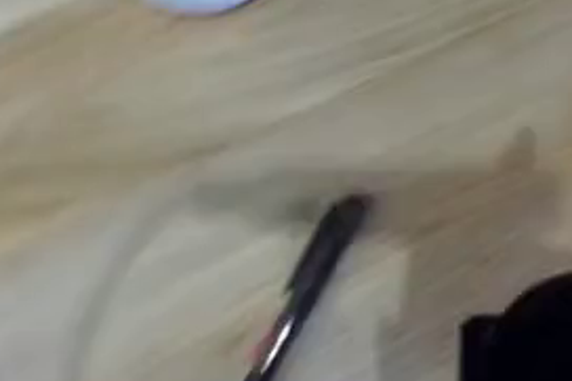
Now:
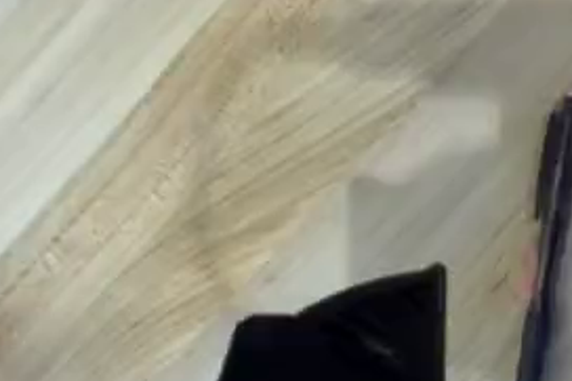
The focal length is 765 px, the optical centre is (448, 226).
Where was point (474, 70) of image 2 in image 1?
[287, 136]
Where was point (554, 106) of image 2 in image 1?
[344, 192]
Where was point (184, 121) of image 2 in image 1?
[0, 78]
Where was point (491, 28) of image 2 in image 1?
[315, 107]
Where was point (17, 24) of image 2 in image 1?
out of view
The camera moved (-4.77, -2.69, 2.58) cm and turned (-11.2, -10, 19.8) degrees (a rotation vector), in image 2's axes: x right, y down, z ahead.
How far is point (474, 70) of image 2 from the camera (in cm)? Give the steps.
In image 1: (287, 136)
Lens distortion: small
Without the rotation = (287, 136) rotated by (11.2, 10, -19.8) degrees = (370, 25)
Parallax in x = 370 - 474 = -104 px
Pixels from centre = 370 - 448 = -78 px
Depth = (focal length * move right - pixels from centre * move ahead) / parallax = (765 * (-4.77) - (-78) * 2.58) / (-104) = (-3649.05 - (-201.24)) / (-104) = -3447.81 / (-104) = 33.2 cm
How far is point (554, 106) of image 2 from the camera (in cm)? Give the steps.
In image 1: (344, 192)
Lens distortion: small
Without the rotation = (344, 192) rotated by (11.2, 10, -19.8) degrees = (444, 58)
Parallax in x = 444 - 554 = -110 px
Pixels from centre = 444 - 448 = -4 px
Depth = (focal length * move right - pixels from centre * move ahead) / parallax = (765 * (-4.77) - (-4) * 2.58) / (-110) = (-3649.05 - (-10.32)) / (-110) = -3638.73 / (-110) = 33.1 cm
